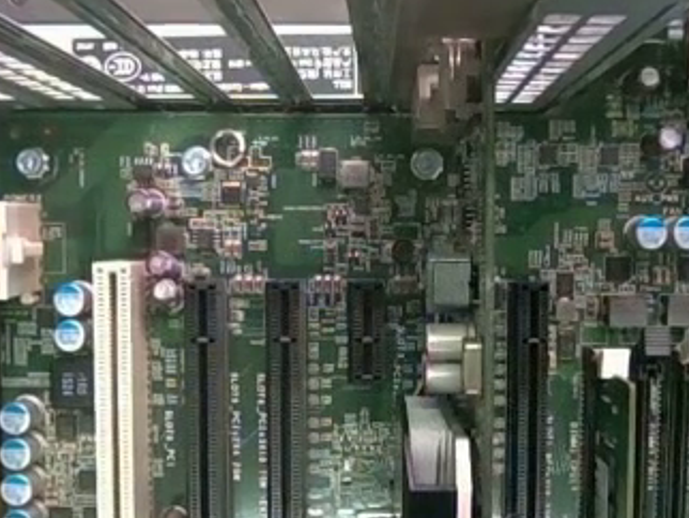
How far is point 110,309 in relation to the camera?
21.0cm

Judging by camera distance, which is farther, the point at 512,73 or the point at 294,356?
the point at 294,356

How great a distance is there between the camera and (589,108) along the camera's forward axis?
0.212 meters

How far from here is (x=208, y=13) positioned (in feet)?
0.423

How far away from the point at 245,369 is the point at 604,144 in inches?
4.28

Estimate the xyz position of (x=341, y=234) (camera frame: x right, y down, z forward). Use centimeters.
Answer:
(0.0, -0.6, 21.7)

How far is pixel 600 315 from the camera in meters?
0.213

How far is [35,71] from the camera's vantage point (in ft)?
0.564

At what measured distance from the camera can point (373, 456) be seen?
0.217 meters

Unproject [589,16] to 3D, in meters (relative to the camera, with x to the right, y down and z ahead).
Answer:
(0.035, -0.035, 0.120)

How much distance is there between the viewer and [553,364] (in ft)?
0.702

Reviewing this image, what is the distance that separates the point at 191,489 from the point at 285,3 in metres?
0.138

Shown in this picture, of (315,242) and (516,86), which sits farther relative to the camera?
(315,242)

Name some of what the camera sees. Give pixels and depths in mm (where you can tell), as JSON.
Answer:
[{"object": "motherboard", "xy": [364, 208], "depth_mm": 217}, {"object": "gpu", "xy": [439, 508]}]

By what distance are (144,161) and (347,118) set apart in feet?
0.174

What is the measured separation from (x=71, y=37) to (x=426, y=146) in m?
0.096

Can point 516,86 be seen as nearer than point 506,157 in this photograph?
Yes

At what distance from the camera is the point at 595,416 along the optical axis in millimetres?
214
